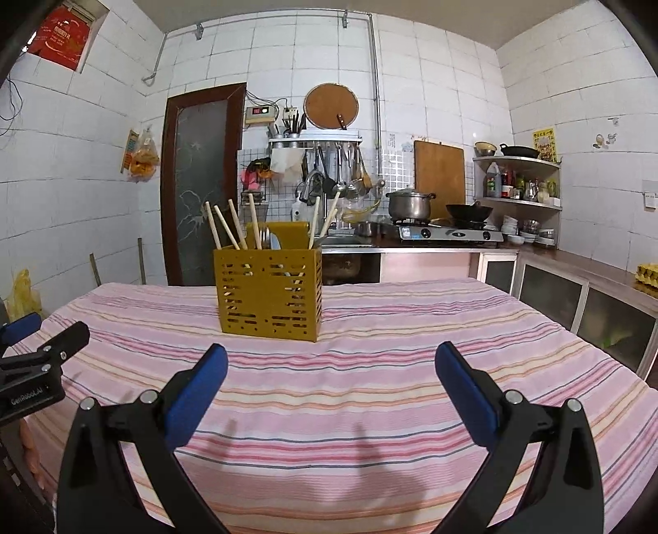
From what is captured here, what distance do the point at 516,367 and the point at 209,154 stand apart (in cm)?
191.1

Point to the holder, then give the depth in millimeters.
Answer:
(269,294), 347 millimeters

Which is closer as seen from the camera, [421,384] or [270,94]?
[421,384]

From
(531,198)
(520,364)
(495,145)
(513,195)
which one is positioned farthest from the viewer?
(495,145)

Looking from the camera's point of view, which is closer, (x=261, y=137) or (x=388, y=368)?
(x=388, y=368)

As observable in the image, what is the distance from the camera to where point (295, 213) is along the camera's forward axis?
1.58m

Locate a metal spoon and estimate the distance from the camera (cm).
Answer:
(267, 238), 38.7 cm

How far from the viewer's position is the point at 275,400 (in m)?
0.23

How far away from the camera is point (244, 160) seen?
1522 mm

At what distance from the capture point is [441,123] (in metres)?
1.56

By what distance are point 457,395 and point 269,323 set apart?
0.31m

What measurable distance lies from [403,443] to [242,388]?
0.17 metres

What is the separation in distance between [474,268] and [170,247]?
2.05 m

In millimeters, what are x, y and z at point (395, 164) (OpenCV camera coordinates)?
(456, -730, 1606)

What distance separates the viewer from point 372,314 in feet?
1.40

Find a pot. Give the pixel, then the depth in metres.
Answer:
(411,203), 1.283 metres

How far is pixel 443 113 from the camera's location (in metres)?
1.54

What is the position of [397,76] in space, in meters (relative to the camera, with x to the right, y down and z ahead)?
(0.514, -1.462, 1.453)

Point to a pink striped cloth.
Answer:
(411, 329)

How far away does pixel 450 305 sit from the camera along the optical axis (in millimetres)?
442

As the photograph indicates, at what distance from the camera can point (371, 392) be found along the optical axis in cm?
23.9
